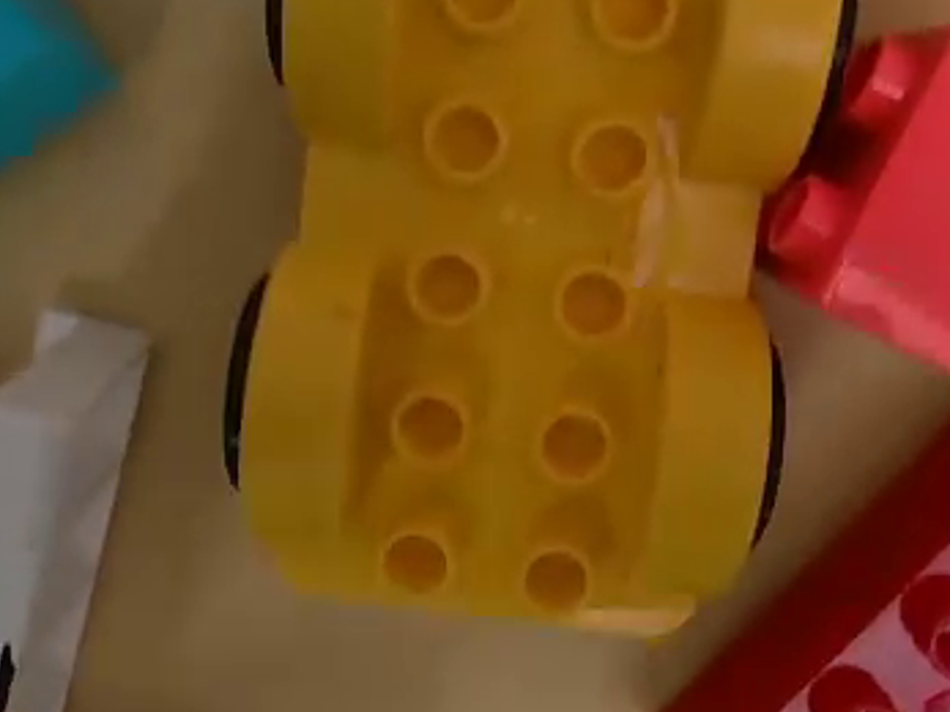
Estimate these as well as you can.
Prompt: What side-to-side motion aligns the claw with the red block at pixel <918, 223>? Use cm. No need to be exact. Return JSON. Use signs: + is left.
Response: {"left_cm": -4}

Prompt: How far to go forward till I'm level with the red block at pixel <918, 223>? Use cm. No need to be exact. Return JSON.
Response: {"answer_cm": 3}

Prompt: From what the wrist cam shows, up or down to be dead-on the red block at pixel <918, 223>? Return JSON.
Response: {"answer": "up"}

